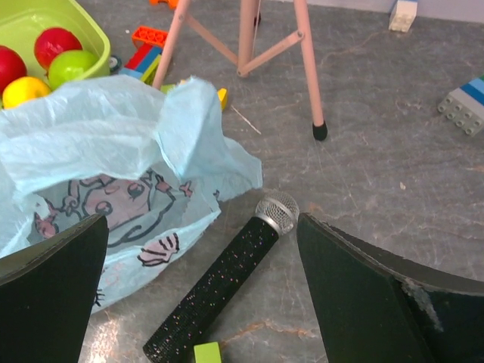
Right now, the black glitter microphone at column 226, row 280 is 8 inches from the gripper tips.
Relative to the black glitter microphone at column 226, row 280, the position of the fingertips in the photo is higher.
